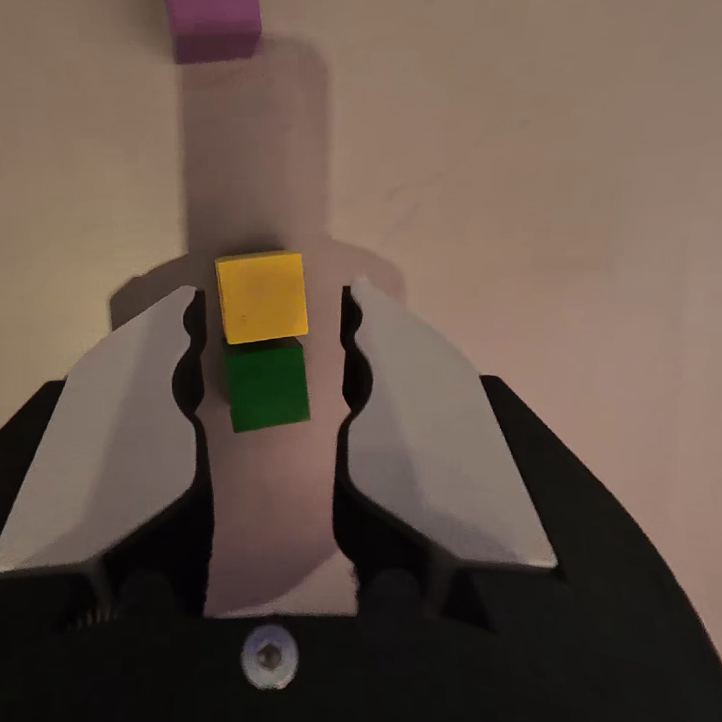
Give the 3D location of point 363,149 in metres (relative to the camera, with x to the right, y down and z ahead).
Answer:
(0.000, -0.074, 0.166)

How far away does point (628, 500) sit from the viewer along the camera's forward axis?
24.9 centimetres

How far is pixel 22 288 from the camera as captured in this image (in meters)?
0.140

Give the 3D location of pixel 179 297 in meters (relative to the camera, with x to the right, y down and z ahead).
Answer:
(-0.045, -0.016, 0.113)

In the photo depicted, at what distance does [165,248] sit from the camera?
15.2 cm

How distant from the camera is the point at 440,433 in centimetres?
8.7

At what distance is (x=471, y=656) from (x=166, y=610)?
0.034 m

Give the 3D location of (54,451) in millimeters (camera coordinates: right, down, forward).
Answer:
(-50, 15, 73)

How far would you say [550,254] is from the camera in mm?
202

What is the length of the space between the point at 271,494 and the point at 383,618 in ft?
0.456

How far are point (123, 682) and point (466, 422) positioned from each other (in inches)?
2.46

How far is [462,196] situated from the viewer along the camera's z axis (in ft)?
0.601

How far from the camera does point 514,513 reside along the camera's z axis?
0.249 ft

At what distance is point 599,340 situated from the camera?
22.0 centimetres

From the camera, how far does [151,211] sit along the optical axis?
147mm
